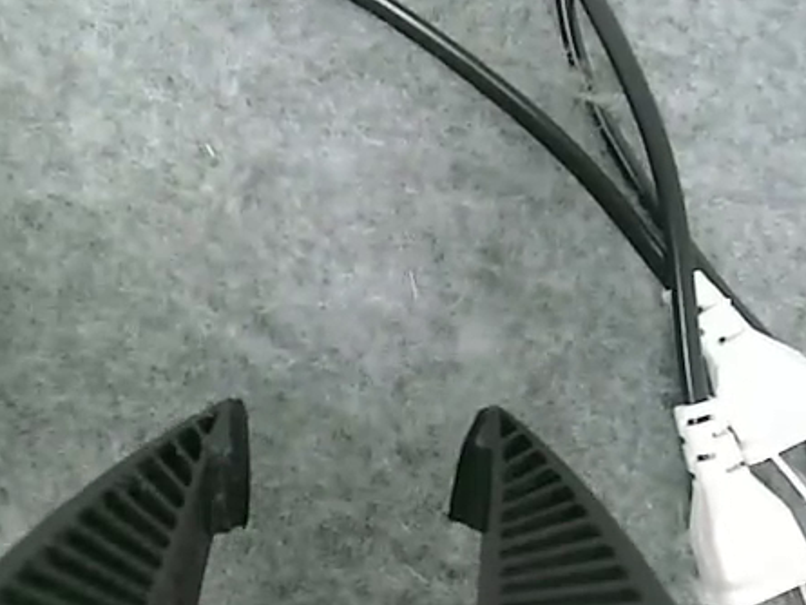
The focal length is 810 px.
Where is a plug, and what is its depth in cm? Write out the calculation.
Location: (758, 558)
Edge pixels: (697, 567), (785, 506)
Apparent size = √((785 − 697)² + (567 − 506)²) = 107 px
True size ≈ 2.1 cm
Distance = focal length × true size ÷ apparent size = 810 × 2.1 ÷ 107 = 15.9 cm
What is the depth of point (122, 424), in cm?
15.4
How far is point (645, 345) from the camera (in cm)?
18.0
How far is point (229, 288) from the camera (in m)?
0.166
